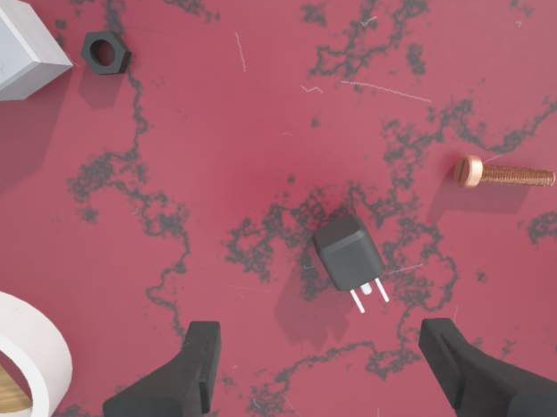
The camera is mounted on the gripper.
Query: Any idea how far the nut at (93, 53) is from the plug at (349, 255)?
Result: 5.4 in
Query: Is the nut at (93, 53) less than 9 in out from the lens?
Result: Yes
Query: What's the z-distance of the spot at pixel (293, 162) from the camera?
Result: 7.1 in
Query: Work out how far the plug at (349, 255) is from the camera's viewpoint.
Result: 6.5 in
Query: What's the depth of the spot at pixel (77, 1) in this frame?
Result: 6.1 in
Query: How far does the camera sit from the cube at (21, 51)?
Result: 5.3 in
